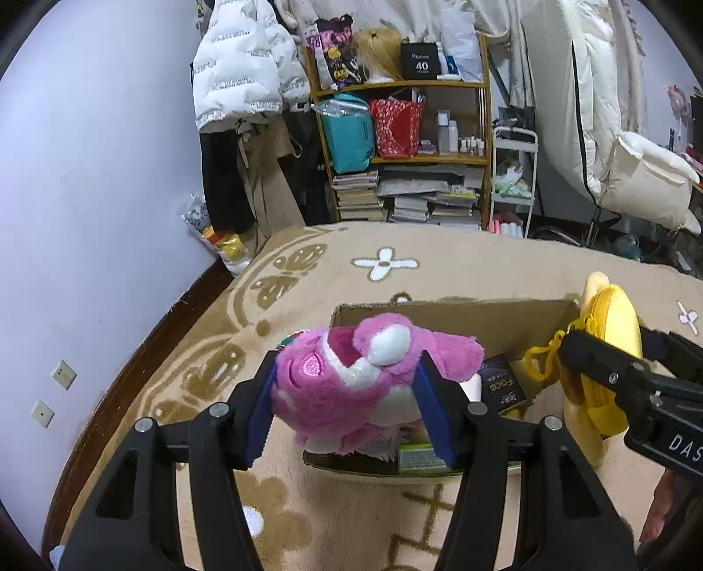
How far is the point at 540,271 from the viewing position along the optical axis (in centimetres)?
39.5

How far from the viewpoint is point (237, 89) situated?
2.024 ft

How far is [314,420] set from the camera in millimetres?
97

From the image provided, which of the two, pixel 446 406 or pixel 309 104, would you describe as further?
pixel 309 104

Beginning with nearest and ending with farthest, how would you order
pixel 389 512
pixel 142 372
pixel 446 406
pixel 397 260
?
pixel 446 406 < pixel 389 512 < pixel 397 260 < pixel 142 372

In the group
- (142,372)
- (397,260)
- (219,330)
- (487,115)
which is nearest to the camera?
(219,330)

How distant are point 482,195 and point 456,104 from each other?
0.446 m

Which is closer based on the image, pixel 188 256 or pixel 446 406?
pixel 446 406

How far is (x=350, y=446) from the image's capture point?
0.382 ft

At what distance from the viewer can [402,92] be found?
0.839 metres

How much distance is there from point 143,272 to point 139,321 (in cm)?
20.7

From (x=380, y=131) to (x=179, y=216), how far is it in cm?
93.2

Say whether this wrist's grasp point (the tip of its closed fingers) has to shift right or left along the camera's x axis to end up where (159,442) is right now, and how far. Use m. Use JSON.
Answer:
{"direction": "left", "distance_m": 0.056}

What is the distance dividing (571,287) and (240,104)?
37.13 inches

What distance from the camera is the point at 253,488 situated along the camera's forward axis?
214 millimetres

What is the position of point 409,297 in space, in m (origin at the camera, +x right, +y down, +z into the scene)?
(0.092, 0.016, 0.392)

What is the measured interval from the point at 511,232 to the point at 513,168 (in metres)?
0.292

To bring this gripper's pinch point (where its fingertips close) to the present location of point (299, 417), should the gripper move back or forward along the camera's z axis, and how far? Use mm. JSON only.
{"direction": "back", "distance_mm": 35}

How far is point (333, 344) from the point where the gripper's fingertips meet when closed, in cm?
3.0

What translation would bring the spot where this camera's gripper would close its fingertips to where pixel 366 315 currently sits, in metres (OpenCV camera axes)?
(0.017, -0.009, 0.113)

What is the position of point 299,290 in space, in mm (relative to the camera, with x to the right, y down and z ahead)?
(-78, 5, 437)

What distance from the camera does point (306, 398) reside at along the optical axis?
9.5 cm

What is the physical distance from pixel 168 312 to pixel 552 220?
1.990 meters

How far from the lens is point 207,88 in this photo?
1.936 feet

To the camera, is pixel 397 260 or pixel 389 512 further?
pixel 397 260

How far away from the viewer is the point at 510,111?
749 mm

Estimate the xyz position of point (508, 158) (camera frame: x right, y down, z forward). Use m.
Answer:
(0.727, -0.578, 0.966)
